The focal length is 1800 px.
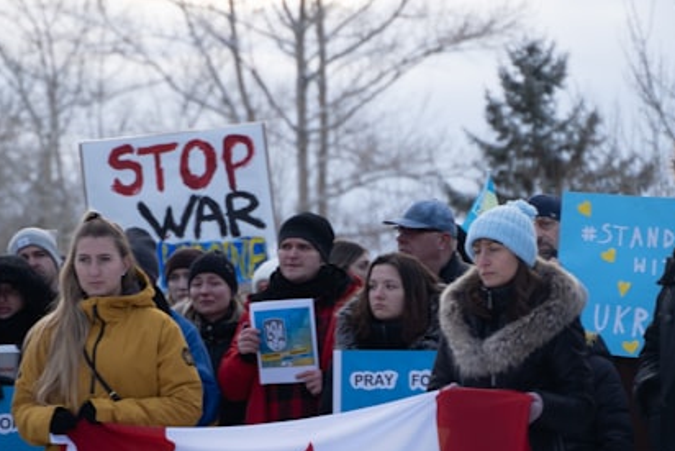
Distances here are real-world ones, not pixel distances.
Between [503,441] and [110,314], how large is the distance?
176 cm

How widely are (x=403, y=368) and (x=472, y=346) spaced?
1312 mm

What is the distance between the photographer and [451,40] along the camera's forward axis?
37234 millimetres

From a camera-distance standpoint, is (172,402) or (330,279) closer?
(172,402)

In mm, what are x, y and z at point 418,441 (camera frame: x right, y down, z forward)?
(318, 849, 7035)

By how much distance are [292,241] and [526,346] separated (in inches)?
85.1

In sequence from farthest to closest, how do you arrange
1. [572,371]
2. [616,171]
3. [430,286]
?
1. [616,171]
2. [430,286]
3. [572,371]

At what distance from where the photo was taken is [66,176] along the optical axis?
155 feet

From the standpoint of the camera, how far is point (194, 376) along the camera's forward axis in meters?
7.54

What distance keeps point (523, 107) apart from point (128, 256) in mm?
34966

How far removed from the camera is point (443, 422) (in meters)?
6.98

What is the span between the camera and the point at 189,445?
7.33m

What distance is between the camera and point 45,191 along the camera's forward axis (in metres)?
47.5

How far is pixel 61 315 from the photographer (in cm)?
751

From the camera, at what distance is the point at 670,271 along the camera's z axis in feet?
22.3

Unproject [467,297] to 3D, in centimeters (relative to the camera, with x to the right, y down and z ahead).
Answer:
(51, 28, 702)

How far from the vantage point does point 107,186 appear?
11033 mm

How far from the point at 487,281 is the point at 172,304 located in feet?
11.6

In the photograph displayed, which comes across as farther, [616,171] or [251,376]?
[616,171]

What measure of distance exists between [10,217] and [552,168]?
1658 cm

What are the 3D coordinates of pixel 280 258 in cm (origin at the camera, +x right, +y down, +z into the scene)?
(-28, 16, 879)

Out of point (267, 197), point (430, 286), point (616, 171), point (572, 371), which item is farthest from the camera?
point (616, 171)

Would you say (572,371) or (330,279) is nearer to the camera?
(572,371)
